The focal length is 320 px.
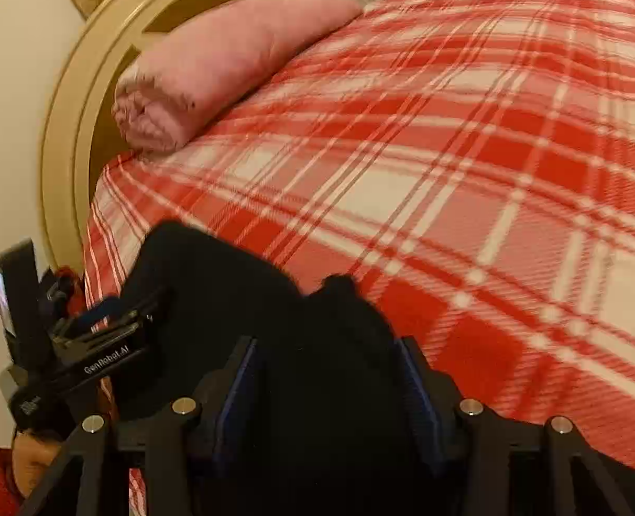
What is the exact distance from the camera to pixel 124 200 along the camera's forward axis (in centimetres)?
58.4

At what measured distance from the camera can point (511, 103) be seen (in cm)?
19.6

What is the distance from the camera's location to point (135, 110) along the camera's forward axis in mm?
538

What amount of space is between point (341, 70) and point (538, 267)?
0.405 metres

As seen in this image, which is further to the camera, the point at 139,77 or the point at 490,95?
the point at 139,77

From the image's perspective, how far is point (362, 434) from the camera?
10.6cm

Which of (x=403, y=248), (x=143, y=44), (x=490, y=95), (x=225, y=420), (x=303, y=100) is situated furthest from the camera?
(x=143, y=44)

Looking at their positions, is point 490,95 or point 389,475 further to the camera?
point 490,95

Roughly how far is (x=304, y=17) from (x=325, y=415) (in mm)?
736

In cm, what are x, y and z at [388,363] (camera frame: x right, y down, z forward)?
(2.8, 4.2, 12.1)

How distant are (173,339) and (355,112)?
257mm

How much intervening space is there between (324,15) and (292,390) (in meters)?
0.765

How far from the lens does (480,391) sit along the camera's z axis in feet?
0.348

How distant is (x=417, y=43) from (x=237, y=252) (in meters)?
0.385

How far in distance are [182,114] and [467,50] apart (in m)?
0.469

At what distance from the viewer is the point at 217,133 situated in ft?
1.591

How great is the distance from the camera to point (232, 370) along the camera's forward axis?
96 millimetres

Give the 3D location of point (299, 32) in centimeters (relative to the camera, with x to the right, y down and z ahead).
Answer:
(-4.0, -47.8, 56.0)

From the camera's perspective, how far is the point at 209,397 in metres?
0.082

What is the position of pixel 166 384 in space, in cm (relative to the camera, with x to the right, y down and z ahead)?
(-9.6, 8.0, 17.7)

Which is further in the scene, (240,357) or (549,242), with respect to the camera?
(549,242)

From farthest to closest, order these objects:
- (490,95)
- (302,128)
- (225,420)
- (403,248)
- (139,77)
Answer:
(139,77) → (302,128) → (490,95) → (403,248) → (225,420)

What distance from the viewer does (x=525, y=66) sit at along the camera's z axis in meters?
0.220
